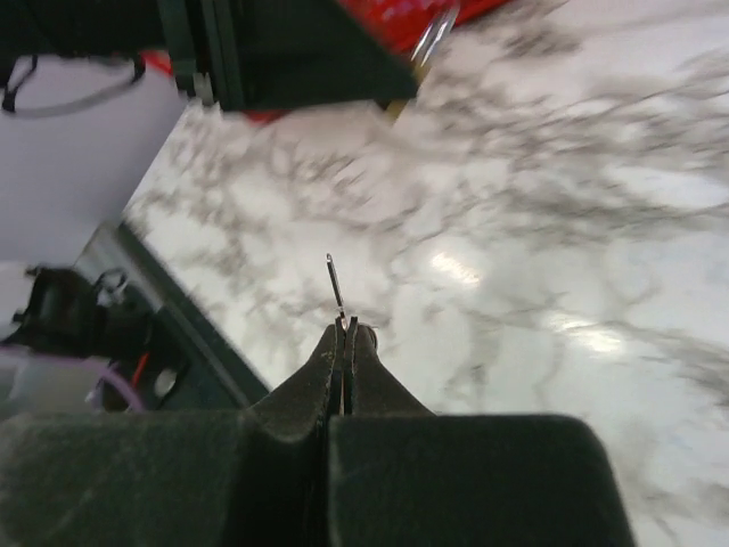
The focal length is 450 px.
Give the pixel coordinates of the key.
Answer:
[334,279]

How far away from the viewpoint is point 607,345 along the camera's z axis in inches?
10.68

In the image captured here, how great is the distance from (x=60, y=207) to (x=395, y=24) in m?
0.579

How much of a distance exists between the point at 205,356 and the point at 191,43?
1.220 feet

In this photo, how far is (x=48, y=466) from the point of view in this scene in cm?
3.2

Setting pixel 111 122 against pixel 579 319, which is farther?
pixel 111 122

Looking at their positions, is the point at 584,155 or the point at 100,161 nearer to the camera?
the point at 584,155

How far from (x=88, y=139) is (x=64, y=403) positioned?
38.1cm

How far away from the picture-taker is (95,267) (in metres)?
0.692

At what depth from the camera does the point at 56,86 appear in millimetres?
604

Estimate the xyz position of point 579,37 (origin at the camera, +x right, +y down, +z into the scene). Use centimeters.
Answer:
(16.8, -18.9, 35.1)

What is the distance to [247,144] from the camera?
0.563m

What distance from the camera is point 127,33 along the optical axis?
0.176m

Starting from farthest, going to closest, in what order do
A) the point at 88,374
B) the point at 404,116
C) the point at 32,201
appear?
the point at 32,201, the point at 88,374, the point at 404,116

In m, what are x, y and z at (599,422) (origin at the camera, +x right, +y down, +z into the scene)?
(0.136, 0.086, 0.261)

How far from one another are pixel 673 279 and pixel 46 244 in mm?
810

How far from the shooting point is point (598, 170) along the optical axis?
1.013 ft

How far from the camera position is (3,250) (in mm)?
658
